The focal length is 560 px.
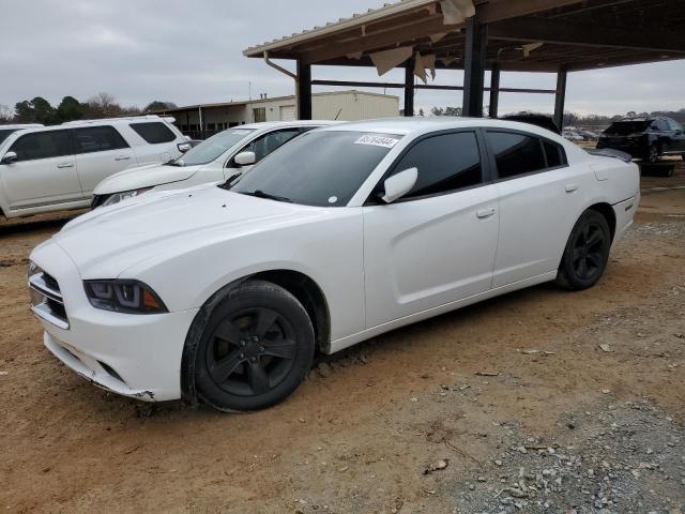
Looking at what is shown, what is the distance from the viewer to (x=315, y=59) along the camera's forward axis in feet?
45.5

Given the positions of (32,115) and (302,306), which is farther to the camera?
(32,115)

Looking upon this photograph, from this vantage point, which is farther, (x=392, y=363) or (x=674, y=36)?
(x=674, y=36)

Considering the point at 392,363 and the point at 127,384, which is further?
the point at 392,363

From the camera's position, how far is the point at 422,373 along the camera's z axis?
360 centimetres

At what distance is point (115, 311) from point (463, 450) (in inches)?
73.3

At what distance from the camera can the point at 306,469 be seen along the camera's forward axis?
264 centimetres

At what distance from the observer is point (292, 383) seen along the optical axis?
3.21 m

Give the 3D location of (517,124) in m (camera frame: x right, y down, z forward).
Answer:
(1.48, -1.12, 4.69)

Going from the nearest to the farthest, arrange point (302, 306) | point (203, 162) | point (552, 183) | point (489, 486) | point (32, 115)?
point (489, 486)
point (302, 306)
point (552, 183)
point (203, 162)
point (32, 115)

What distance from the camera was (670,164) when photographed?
54.0ft

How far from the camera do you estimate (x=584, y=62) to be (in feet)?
57.0

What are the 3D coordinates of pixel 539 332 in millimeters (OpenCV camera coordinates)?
(1508, 576, 4238)

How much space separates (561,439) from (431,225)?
5.04 feet

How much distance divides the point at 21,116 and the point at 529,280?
169 ft

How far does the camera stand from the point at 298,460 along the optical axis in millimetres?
2709

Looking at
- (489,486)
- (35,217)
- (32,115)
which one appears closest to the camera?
(489,486)

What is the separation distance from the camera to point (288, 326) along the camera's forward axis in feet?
10.3

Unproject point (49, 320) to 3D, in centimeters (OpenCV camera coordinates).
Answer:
(-160, 35, 303)

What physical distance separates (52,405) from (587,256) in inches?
174

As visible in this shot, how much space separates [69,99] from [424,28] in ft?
152

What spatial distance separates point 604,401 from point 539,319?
134 cm

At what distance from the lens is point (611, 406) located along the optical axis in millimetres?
3135
